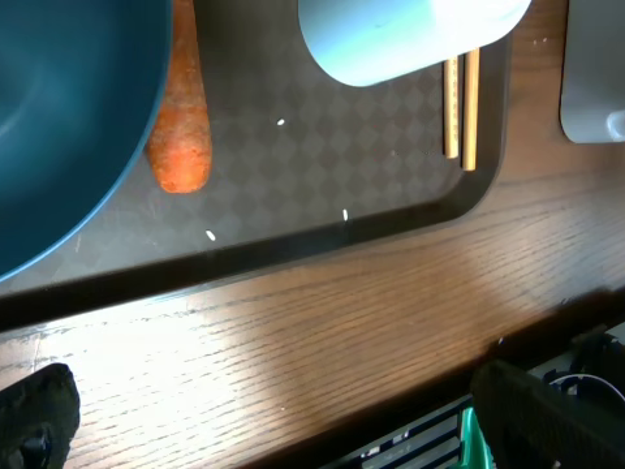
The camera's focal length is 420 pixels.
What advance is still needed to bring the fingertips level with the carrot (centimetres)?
~10.5 centimetres
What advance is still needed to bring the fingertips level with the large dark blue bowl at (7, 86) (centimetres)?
~10.7 centimetres
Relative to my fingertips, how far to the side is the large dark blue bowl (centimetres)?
Left: 10.6 centimetres
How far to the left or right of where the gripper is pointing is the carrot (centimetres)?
Left: 3.7 centimetres
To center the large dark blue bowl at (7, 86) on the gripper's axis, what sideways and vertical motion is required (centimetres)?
Left: 10.6 centimetres and up: 5.2 centimetres
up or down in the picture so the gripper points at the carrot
Up
